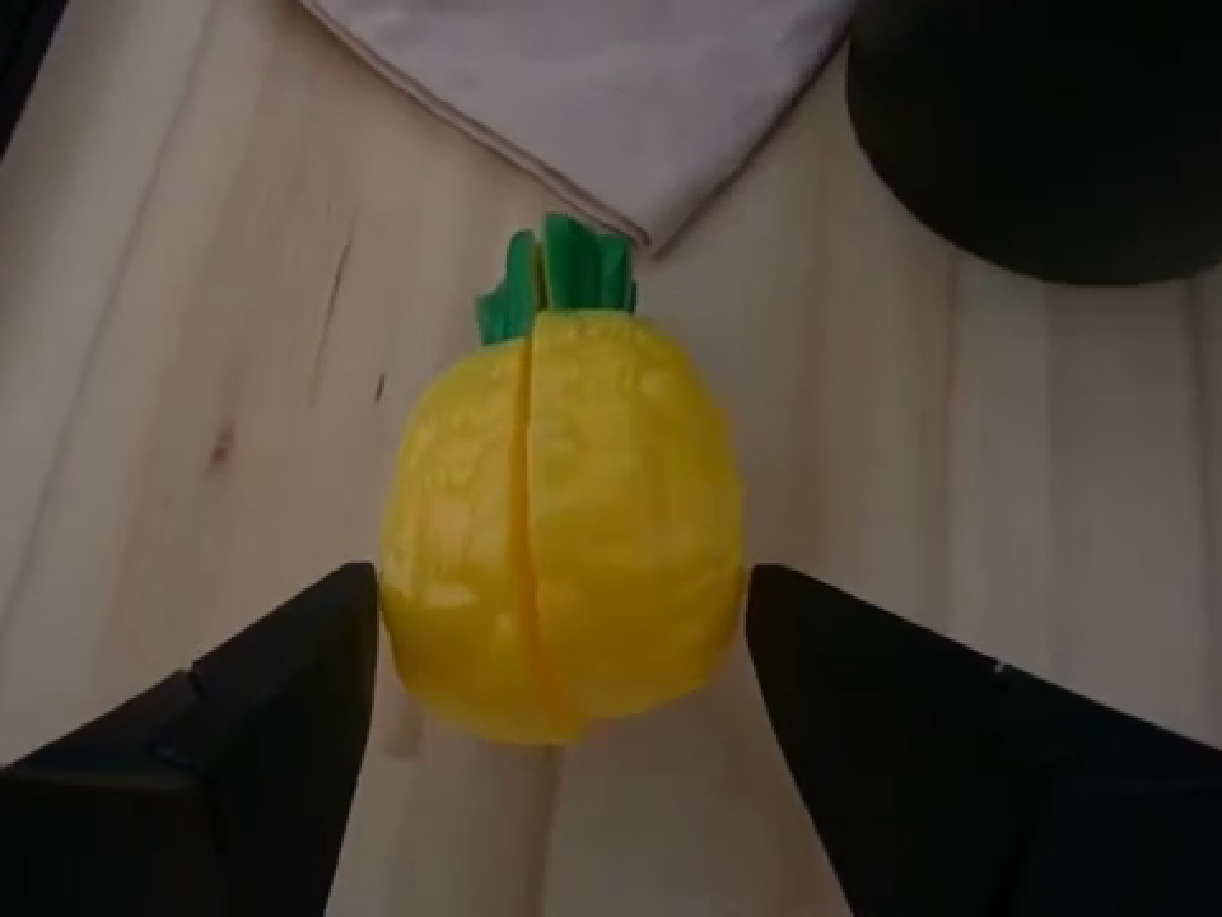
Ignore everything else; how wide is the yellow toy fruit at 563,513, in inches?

Around 1.7 in.

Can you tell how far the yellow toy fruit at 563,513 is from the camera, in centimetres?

Around 9.2 cm.

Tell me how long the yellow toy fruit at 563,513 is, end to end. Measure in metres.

Around 0.073 m.

